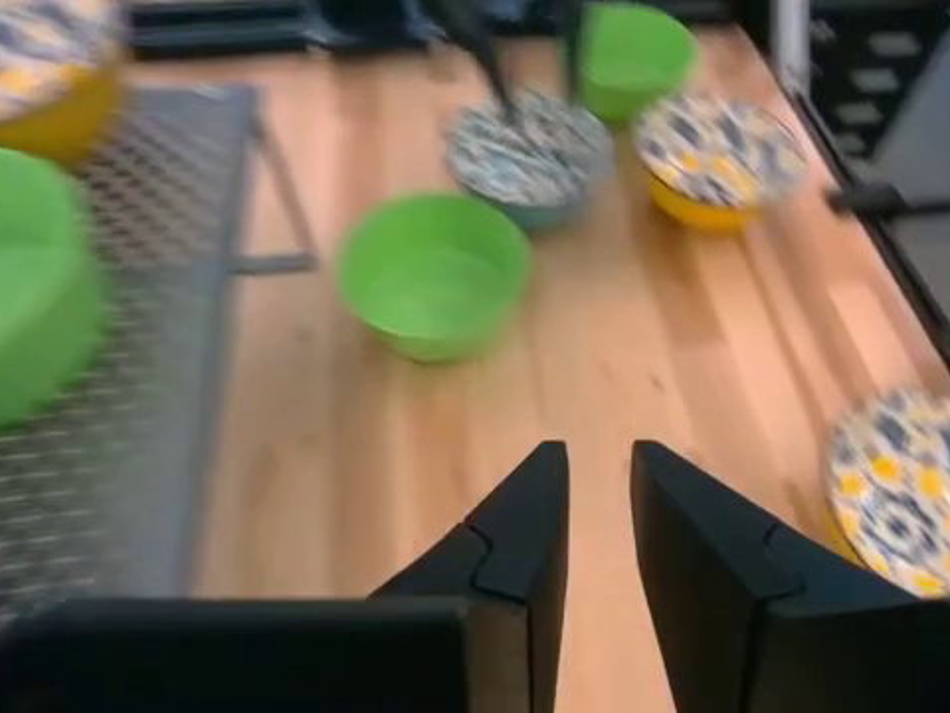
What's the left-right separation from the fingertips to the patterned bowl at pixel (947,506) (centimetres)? Right 21.6 centimetres.
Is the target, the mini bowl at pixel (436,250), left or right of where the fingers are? Left.
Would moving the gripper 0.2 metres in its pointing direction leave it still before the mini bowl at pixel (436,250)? Yes.
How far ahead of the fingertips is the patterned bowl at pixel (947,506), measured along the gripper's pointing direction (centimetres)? 21.4 centimetres.
